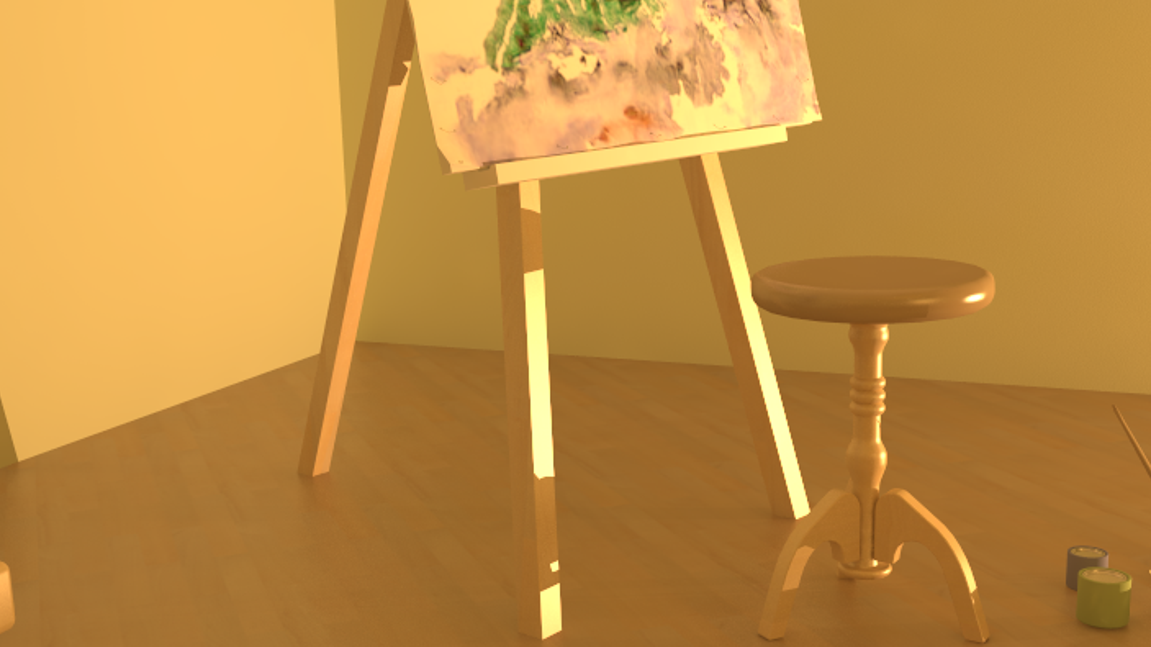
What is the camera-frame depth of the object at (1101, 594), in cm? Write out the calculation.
Edges: (1104, 568), (1104, 628)
Actual span across the view: about 9.2 cm
Apparent span = 628 - 568 = 60 px
Focal length: about 1450 px
Depth = focal length * actual span / apparent span = 1450 * 9.2 / 60 = 222.3 cm
